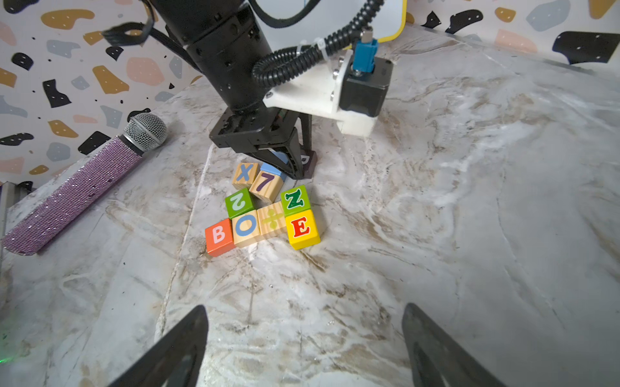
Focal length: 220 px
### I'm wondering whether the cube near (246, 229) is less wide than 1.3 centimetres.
no

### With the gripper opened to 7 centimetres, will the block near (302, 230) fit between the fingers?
yes

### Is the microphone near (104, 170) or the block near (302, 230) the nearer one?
The block sits closer.

